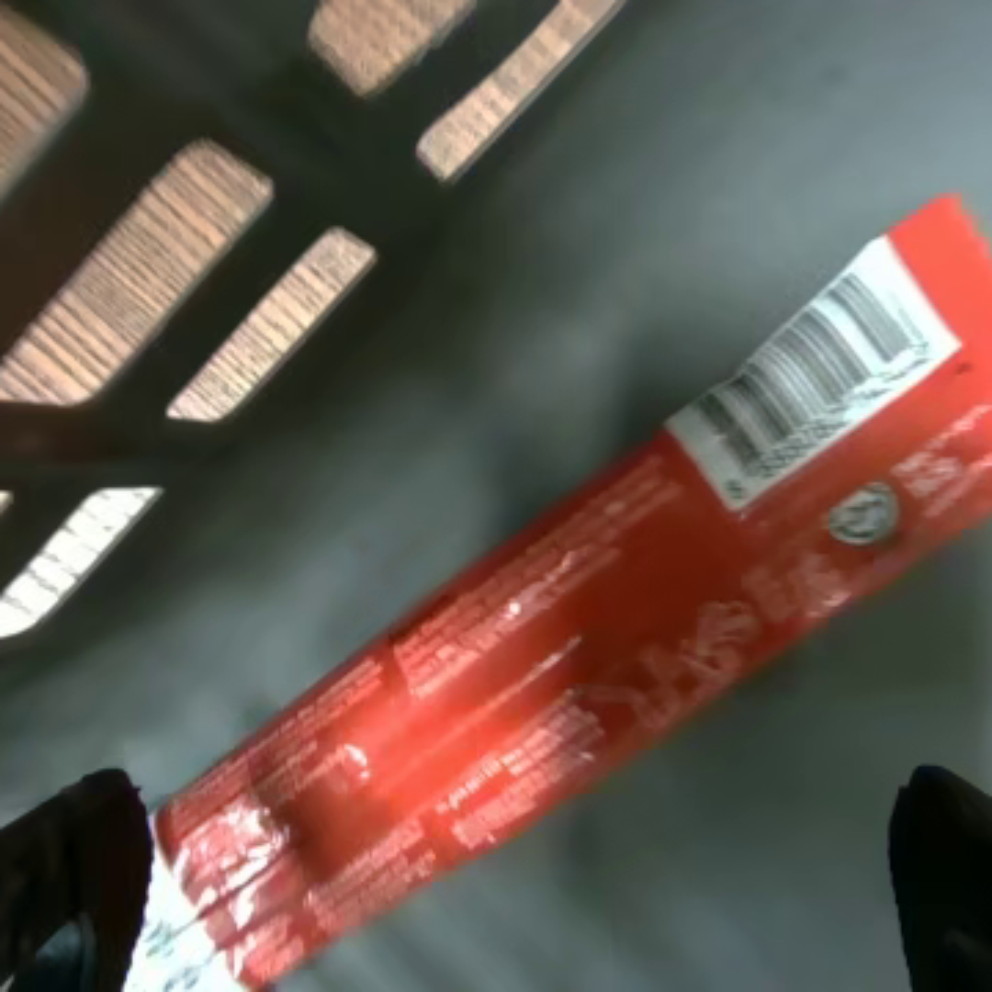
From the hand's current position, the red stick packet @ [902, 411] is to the right.
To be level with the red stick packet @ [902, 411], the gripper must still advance 0.028 metres.
